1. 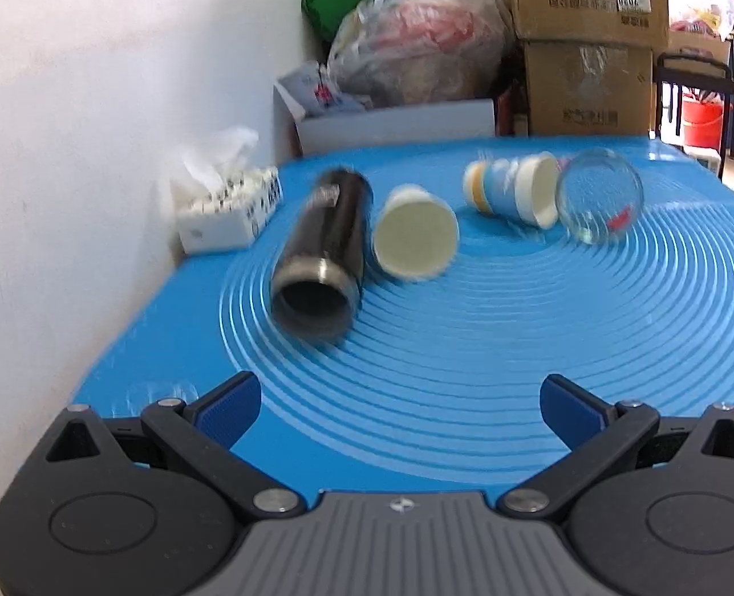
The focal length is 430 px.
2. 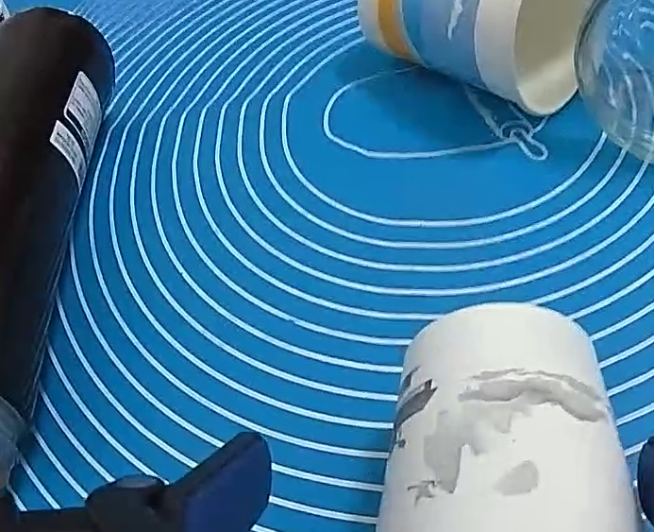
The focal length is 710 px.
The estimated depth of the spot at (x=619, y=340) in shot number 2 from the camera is 20.5 centimetres.
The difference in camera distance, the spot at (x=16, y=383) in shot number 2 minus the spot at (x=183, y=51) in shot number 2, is -15.1 centimetres.
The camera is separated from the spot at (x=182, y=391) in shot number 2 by 22.7 centimetres.
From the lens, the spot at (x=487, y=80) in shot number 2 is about 25.7 centimetres away.
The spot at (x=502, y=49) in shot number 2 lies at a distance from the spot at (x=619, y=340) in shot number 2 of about 10.9 centimetres.
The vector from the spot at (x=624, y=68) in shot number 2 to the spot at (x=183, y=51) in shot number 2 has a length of 22.2 centimetres.
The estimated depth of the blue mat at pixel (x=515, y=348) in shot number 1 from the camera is 26.1 centimetres.
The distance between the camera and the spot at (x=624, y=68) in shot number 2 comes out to 25.1 centimetres.
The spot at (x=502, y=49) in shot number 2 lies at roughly 23.7 centimetres from the camera.
